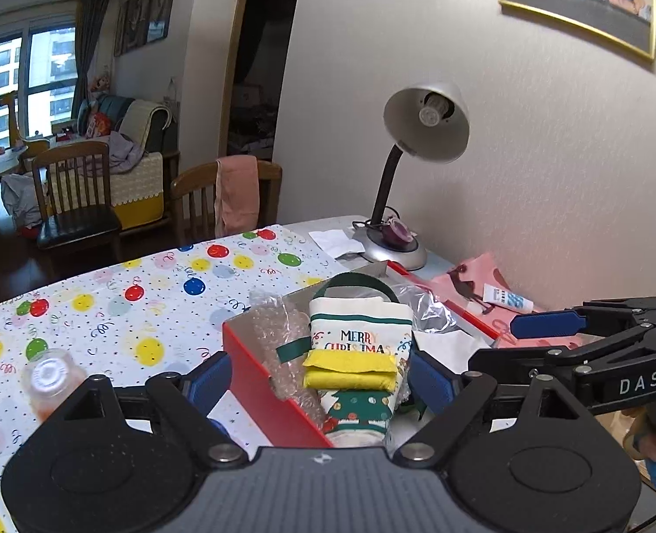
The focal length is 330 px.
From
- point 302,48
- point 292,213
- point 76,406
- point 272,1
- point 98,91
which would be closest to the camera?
point 76,406

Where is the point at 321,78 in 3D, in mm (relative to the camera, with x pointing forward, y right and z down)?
(909, -17, -589)

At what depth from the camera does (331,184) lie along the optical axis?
3.339ft

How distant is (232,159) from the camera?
40.56 inches

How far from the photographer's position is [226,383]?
4.67 inches

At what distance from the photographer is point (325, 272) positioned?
618mm

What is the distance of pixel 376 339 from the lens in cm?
33.0

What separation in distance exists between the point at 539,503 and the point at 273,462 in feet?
0.164

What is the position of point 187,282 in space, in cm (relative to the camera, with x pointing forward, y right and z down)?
(51.7, -23.7, 2.7)

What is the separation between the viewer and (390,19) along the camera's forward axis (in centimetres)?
68.5

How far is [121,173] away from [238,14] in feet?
3.904

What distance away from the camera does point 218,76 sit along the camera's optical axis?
66.72 inches

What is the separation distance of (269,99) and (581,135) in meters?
3.515

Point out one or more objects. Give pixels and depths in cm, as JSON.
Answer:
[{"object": "desk lamp", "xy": [428, 138], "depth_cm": 48.3}]

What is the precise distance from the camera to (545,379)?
80 mm

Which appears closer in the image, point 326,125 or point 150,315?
point 150,315

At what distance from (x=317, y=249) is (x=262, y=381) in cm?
42.2

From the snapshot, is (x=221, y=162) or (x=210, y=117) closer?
(x=221, y=162)
